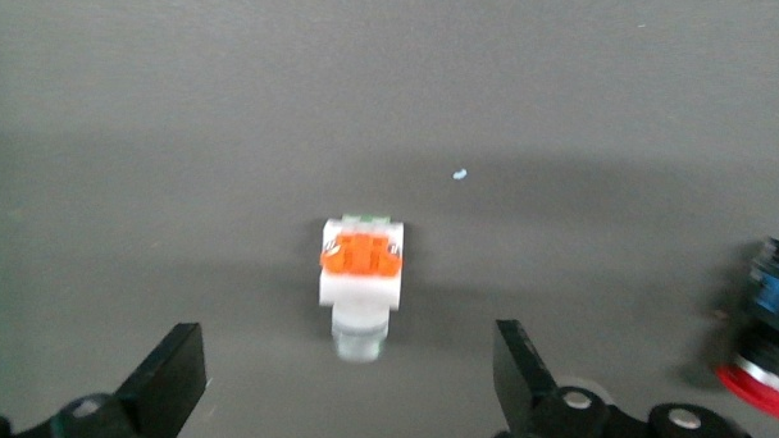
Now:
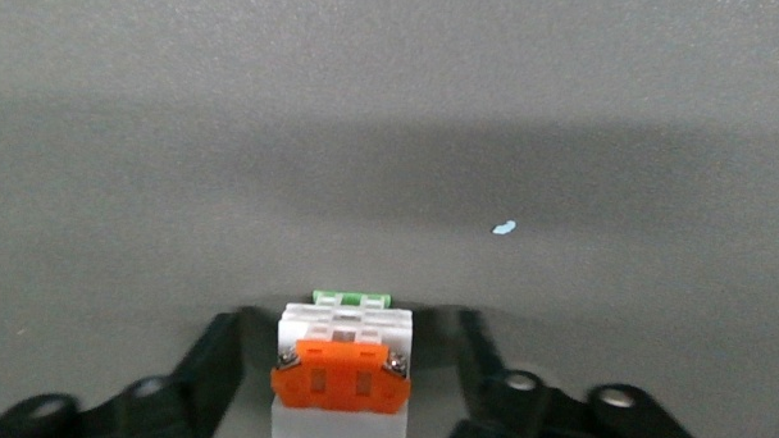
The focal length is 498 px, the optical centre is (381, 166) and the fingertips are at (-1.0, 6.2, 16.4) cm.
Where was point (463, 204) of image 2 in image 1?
[434, 160]
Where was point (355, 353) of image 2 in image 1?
[370, 241]
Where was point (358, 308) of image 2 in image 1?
[370, 223]
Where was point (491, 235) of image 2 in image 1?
[451, 179]
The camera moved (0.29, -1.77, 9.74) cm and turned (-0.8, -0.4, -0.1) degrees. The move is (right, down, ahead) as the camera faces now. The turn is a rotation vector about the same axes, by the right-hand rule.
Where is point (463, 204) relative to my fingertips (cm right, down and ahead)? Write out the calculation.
Same point in image 1: (434, 160)
Lens distortion: small
With the camera's turn undone = (434, 160) rotated by (0.8, 0.4, 0.1) degrees = (438, 153)
Parallax in y = 153 - 204 = -51 px
Pixels from centre = 153 - 166 = -13 px
Depth = (focal length · move down - pixels from centre · move ahead) / parallax = (498 · (-1.77) - (-13) · 9.74) / (-51) = (-881.46 - (-126.62)) / (-51) = -754.84 / (-51) = 14.8 cm
Right of the camera = (x - centre x) · depth / focal length = (463 - 381) · 14.8 / 498 = 2.4 cm
Down from the camera = (y - centre y) · depth / focal length = (204 - 166) · 14.8 / 498 = 1.1 cm
Offset = (right, down, depth) - fingertips = (2.4, 1.1, 14.8) - (-1.0, 6.2, 16.4) = (3.4, -5.1, -1.6) cm
Is that point where the fingertips would close? no
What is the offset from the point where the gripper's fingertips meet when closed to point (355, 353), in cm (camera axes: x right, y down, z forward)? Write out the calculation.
Same point in image 1: (370, 241)
Lens distortion: small
With the camera's turn undone = (370, 241) rotated by (0.8, 0.4, 0.1) degrees = (373, 234)
Parallax in y = 234 - 353 = -119 px
Pixels from centre = 234 - 166 = 68 px
Depth = (focal length · move down - pixels from centre · move ahead) / parallax = (498 · (-1.77) - 68 · 9.74) / (-119) = (-881.46 - 662.32) / (-119) = -1543.78 / (-119) = 13.0 cm
Right of the camera = (x - centre x) · depth / focal length = (355 - 381) · 13.0 / 498 = -0.7 cm
Down from the camera = (y - centre y) · depth / focal length = (353 - 166) · 13.0 / 498 = 4.9 cm
Offset = (right, down, depth) - fingertips = (-0.7, 4.9, 13.0) - (-1.0, 6.2, 16.4) = (0.3, -1.3, -3.4) cm
Is that point where the fingertips would close? maybe
